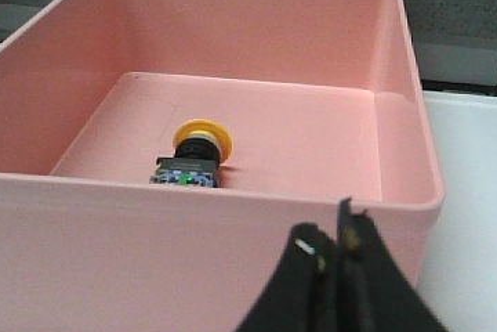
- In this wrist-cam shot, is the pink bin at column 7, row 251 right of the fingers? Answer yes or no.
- No.
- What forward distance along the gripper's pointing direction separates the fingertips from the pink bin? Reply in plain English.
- Approx. 14.9 centimetres.
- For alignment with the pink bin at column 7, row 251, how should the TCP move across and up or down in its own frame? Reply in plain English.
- It's 13.8 centimetres to the left and 9.6 centimetres down.
